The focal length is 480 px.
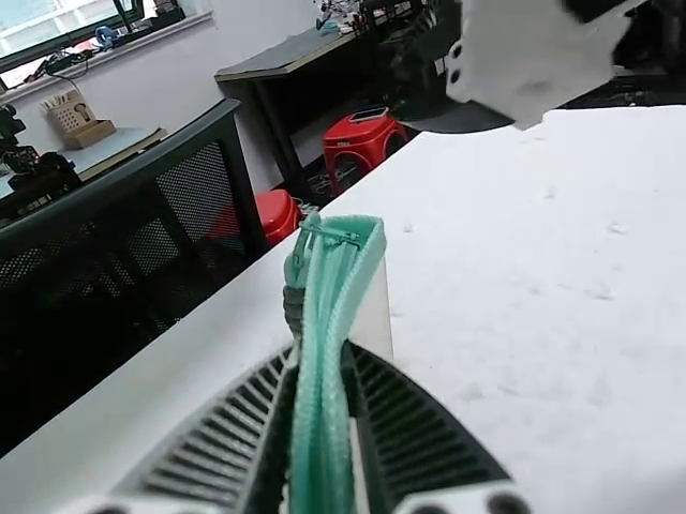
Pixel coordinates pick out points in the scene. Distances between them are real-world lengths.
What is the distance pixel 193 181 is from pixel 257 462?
1.971 feet

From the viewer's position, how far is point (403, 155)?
0.786m

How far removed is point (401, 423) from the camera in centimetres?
9.5

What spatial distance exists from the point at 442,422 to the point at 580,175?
53.9cm

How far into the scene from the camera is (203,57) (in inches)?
98.22

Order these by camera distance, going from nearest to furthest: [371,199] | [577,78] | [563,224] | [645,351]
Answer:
[577,78] < [645,351] < [563,224] < [371,199]

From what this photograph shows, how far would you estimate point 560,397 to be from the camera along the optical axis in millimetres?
357

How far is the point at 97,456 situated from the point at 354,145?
1906 mm

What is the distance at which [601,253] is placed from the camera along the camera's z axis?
45.0cm

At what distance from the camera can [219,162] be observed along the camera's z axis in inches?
26.18

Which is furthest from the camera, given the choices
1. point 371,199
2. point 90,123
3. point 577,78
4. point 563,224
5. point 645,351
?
point 90,123

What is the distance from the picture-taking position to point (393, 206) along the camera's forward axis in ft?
2.206

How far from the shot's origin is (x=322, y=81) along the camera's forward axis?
2673mm

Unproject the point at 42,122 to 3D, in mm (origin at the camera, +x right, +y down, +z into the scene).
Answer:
(-1297, -598, 2084)

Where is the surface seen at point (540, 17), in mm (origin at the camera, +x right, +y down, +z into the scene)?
(65, -82, 162)

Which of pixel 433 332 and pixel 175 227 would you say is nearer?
pixel 433 332

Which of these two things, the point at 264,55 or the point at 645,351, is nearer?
the point at 645,351

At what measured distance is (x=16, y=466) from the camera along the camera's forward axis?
52.3 centimetres

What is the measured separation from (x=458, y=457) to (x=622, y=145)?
0.592 meters

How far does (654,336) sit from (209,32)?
2.635 metres

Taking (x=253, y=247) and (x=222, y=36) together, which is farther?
(x=222, y=36)

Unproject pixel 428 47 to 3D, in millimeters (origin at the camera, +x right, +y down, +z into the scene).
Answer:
(39, -100, 227)

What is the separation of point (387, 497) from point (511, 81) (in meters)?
0.147
